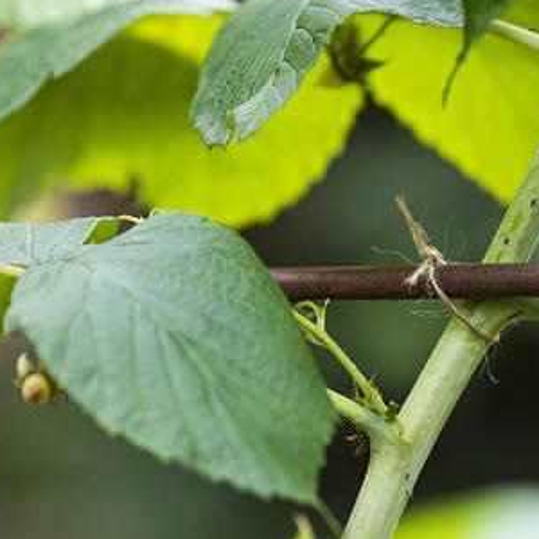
How long do you think the leaf stem seen at <344, 362> is? -> 1.2 in.
How far does the leaf stem seen at <344, 362> lie from the point of view of this shot? -> 17.3 in.
